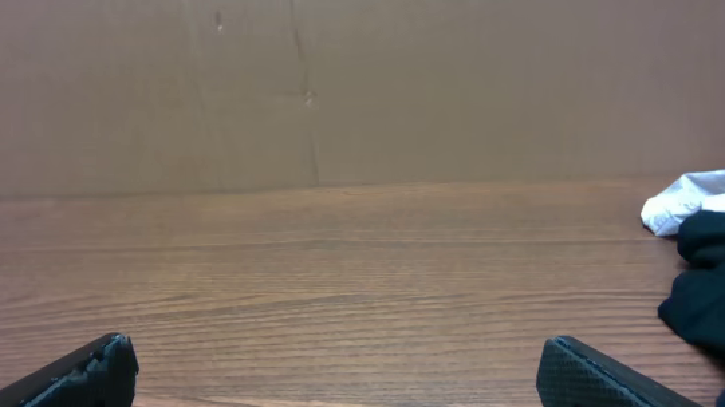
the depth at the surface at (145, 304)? 41.5 centimetres.
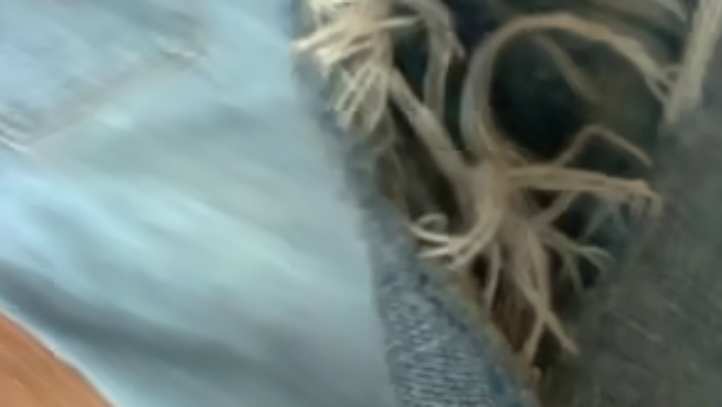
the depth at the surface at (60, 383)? 31.9 centimetres.
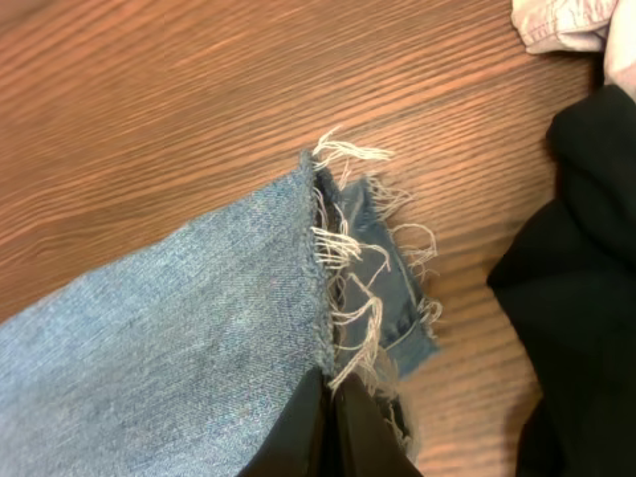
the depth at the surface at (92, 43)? 31.1 centimetres.
